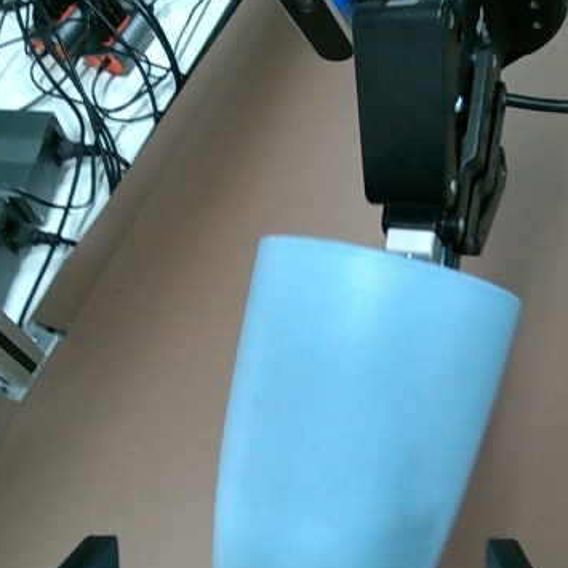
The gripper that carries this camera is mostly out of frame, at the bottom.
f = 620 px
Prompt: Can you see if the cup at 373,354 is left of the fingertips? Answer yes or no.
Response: No

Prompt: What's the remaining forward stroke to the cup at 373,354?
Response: 0.046 meters

